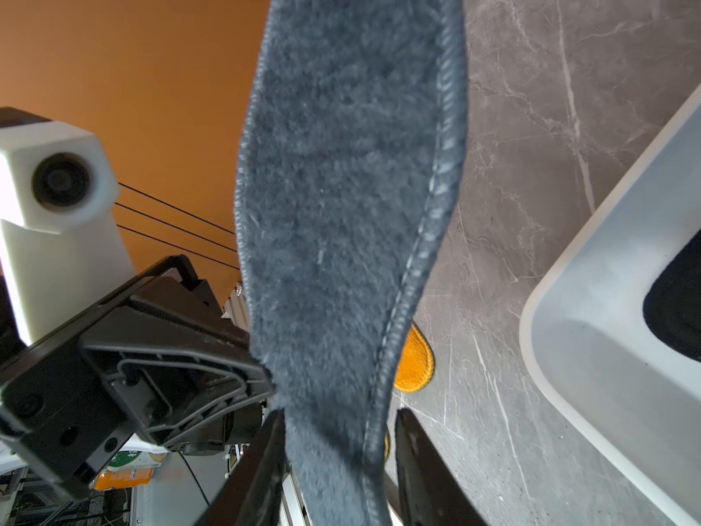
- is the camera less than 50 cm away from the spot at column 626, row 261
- yep
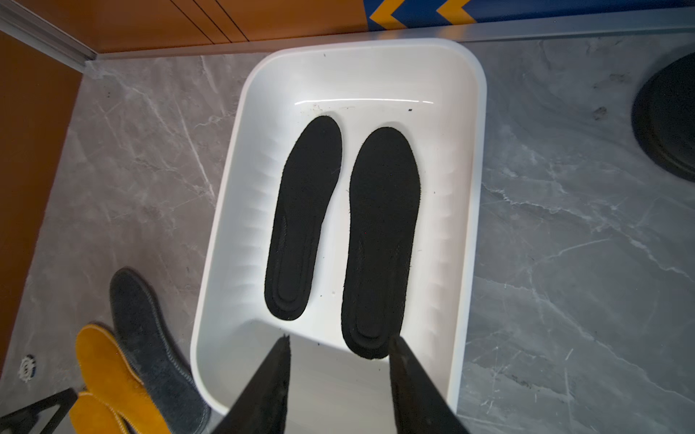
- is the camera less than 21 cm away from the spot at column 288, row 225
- nope
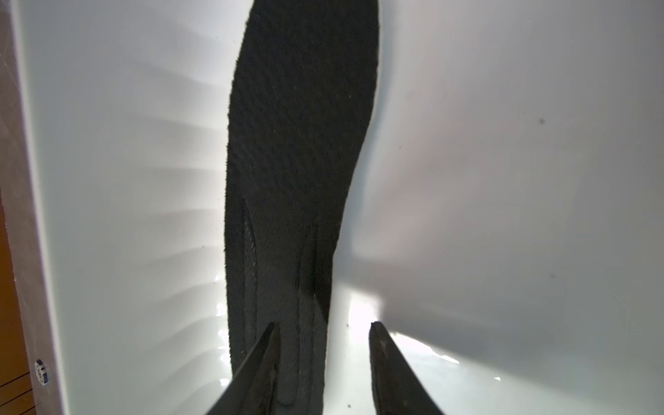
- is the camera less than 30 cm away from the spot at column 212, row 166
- yep
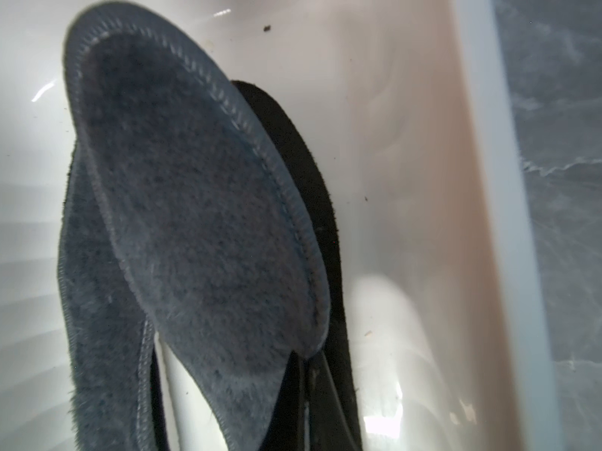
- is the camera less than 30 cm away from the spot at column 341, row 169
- yep
